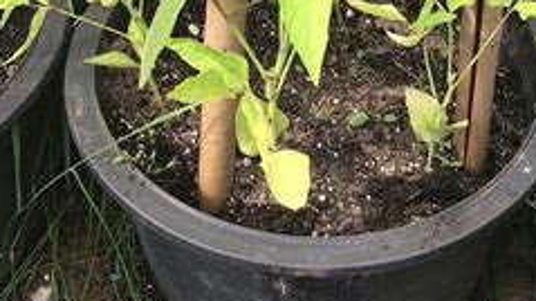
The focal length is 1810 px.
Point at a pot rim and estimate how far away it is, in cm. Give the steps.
Pixel: (303, 245)
Endpoints: (93, 169), (532, 192)
Span in pixels = √((532 - 93)² + (192 - 169)²) = 440 px
Real span ≈ 38.8 cm
Distance from the camera = focal length × real span / span in pixels = 1810 × 38.8 / 440 = 159.6 cm
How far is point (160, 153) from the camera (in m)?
1.710
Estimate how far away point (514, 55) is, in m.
1.797
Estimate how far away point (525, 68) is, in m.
1.772
